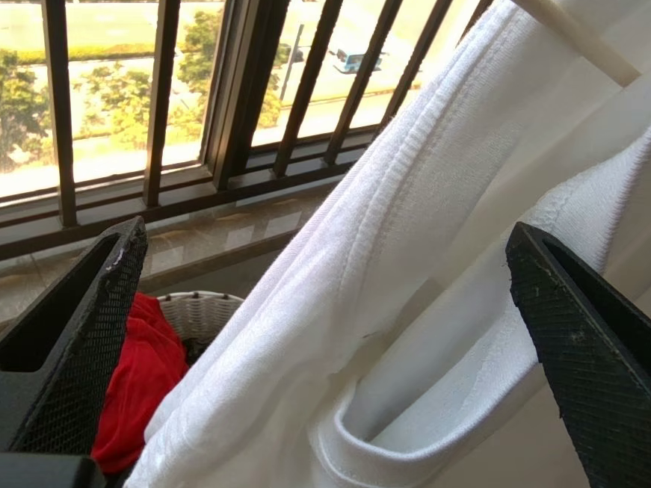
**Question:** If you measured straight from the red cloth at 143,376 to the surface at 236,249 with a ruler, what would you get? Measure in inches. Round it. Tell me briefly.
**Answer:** It comes to 14 inches.

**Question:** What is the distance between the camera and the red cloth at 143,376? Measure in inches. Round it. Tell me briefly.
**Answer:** 20 inches.

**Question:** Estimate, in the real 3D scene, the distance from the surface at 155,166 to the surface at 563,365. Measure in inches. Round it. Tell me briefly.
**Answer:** 27 inches or so.

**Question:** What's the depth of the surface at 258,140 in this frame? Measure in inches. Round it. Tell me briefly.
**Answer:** 35 inches from the camera.

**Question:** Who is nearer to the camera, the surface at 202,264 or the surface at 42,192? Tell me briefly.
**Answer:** The surface at 42,192 is closer to the camera.

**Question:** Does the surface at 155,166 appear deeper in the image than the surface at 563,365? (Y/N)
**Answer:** Y

